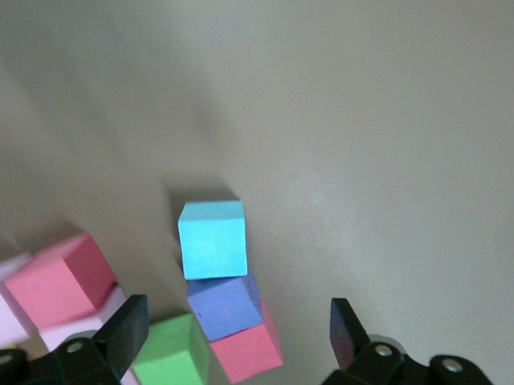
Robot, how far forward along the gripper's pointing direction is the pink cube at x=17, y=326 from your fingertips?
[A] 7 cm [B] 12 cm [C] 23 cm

[B]

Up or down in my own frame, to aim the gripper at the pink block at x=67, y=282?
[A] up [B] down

[B]

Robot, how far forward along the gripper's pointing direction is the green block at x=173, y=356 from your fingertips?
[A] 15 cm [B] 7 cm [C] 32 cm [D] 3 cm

[A]

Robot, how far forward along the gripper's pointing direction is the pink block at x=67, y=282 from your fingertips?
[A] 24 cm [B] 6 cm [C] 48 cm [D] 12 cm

[D]

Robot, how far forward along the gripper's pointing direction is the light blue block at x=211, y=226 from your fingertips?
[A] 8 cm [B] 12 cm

[B]

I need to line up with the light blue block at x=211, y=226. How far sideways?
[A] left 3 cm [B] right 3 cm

[A]

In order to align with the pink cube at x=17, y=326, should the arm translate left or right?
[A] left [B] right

[A]

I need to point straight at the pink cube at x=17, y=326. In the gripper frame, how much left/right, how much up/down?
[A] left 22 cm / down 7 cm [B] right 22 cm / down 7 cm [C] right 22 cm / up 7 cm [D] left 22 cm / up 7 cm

[A]

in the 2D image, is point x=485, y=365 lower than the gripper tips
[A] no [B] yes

[B]

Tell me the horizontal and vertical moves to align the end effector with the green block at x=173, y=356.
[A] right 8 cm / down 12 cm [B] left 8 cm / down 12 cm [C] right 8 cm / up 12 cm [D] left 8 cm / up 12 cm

[B]

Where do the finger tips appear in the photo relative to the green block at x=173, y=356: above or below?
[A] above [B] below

[A]

